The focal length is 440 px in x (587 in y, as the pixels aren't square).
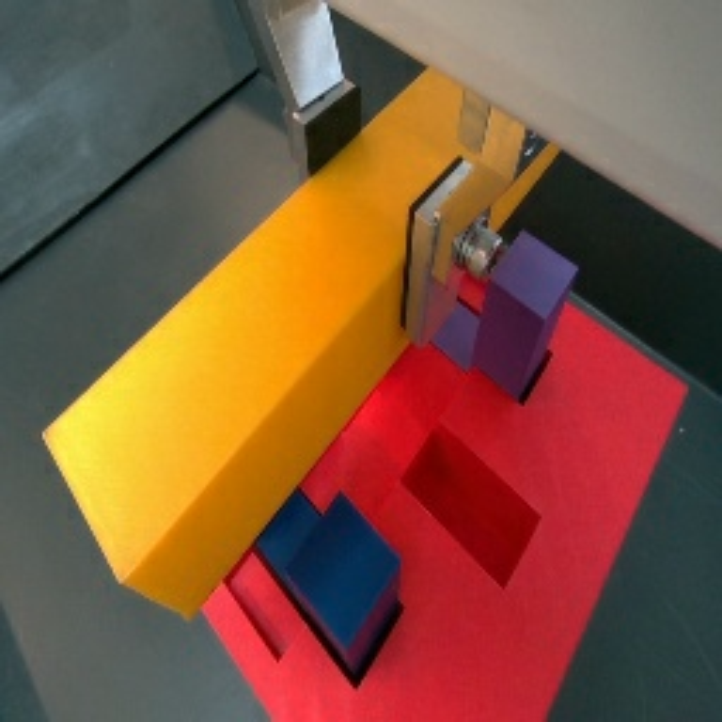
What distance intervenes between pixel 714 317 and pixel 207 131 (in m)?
0.441

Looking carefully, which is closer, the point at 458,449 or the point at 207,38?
the point at 458,449

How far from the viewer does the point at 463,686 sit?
0.606 ft

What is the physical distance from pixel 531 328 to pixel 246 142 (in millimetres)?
337

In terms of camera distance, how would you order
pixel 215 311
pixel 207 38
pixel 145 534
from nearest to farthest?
pixel 145 534 < pixel 215 311 < pixel 207 38

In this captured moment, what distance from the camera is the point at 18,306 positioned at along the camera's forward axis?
1.203ft

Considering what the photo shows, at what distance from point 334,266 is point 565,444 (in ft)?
0.547

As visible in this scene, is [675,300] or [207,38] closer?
[675,300]

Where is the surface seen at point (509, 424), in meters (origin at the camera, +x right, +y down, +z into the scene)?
(0.083, 0.025, 0.233)

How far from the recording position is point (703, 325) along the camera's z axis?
0.274 meters

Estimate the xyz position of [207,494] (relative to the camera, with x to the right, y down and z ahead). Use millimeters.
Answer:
(-31, 21, 93)

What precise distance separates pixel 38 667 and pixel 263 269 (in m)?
0.254

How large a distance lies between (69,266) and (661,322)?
46.7cm

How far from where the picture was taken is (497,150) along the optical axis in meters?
0.100

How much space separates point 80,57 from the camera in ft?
1.323

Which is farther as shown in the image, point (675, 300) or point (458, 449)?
point (675, 300)

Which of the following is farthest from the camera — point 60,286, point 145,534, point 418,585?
point 60,286

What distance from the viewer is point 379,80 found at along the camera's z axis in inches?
16.90

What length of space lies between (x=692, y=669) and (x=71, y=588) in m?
0.352

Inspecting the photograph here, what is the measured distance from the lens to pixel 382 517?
21.7 centimetres

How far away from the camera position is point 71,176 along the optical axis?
40.1cm

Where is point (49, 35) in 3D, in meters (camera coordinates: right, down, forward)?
(-0.273, -0.219, 0.392)

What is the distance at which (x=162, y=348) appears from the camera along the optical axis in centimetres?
10.7
